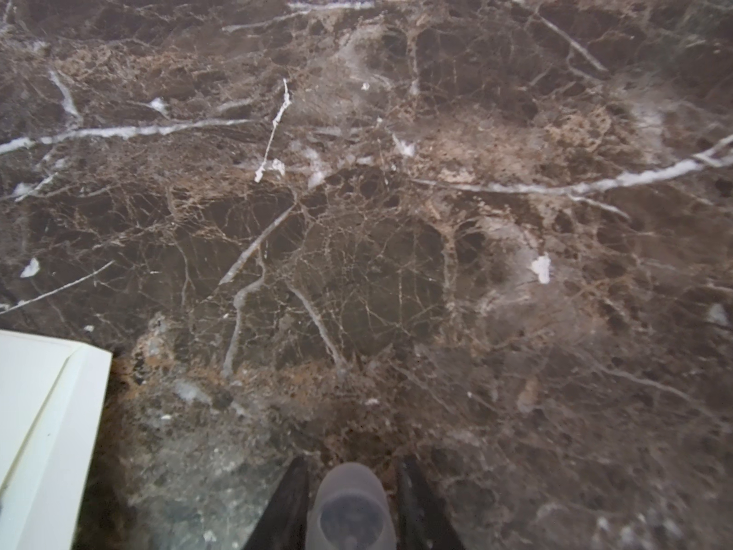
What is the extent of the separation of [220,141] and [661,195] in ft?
0.66

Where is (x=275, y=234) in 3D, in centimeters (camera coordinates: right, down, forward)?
(-4.0, -1.6, 13.2)

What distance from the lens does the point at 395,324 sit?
12.3 centimetres

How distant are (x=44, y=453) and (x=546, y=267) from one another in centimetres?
20.4

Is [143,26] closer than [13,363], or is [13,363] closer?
[13,363]

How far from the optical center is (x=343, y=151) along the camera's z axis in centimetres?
14.3

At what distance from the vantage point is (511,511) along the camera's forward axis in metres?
0.11

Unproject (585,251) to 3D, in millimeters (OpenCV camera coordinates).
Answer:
(91, -9, 134)

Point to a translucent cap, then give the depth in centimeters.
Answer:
[348, 505], 8.5 centimeters

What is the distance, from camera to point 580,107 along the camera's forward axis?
153 millimetres

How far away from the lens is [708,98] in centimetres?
15.6

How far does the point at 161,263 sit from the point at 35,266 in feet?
0.18

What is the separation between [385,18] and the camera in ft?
0.54

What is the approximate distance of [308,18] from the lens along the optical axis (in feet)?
0.54

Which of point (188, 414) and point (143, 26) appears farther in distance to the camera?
point (143, 26)

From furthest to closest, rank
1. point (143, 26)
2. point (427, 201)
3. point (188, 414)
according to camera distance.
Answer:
point (143, 26) → point (427, 201) → point (188, 414)

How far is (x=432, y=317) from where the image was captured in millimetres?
124

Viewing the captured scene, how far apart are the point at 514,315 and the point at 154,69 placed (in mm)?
206
